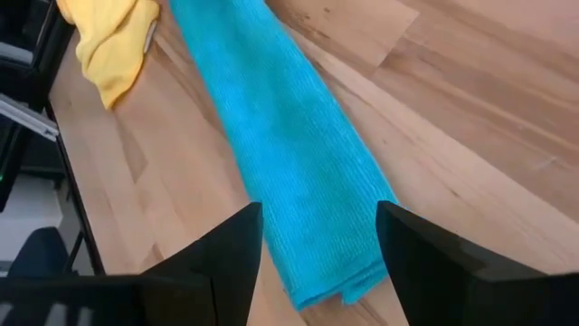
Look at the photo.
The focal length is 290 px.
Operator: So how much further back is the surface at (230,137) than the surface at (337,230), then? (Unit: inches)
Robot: 2.2in.
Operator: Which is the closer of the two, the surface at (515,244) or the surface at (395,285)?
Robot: The surface at (395,285).
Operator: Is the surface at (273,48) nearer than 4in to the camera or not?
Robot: Nope.
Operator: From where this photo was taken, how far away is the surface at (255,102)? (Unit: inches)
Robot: 8.2in.
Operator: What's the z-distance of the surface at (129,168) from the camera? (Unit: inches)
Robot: 12.4in.
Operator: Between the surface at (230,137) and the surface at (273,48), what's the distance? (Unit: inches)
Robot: 2.7in.
